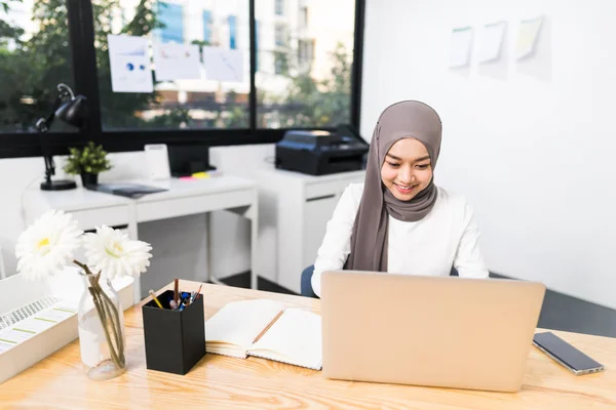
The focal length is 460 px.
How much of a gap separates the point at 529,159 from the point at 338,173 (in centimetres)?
115

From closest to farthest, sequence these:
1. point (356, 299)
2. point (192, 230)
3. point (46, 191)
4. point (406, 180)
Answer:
point (356, 299) < point (406, 180) < point (46, 191) < point (192, 230)

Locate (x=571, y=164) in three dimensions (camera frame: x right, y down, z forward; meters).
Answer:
(1.49, -0.23, 2.62)

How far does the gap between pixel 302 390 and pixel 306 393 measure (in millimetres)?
12

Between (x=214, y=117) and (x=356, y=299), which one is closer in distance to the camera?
(x=356, y=299)

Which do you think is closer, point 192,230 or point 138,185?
point 138,185

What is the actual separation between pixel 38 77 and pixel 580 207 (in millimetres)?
2974

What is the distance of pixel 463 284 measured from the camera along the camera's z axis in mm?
746

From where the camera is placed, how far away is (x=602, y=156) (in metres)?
2.50

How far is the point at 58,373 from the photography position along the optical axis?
0.88 metres

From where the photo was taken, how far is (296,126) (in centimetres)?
346

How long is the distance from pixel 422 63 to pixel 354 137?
735 millimetres

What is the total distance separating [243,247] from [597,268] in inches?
84.9

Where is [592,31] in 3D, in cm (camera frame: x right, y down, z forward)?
(151, -92, 246)

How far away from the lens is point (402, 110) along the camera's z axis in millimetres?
1312

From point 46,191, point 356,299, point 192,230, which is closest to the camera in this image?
point 356,299

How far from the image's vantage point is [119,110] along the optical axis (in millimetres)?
2609

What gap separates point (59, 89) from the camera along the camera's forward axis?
91.4 inches

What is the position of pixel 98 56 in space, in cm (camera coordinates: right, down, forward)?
(-110, -78, 244)

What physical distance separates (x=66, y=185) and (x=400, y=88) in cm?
233

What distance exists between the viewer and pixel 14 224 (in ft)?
7.37

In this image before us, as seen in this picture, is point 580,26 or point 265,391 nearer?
point 265,391

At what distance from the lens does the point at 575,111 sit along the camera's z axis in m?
2.57
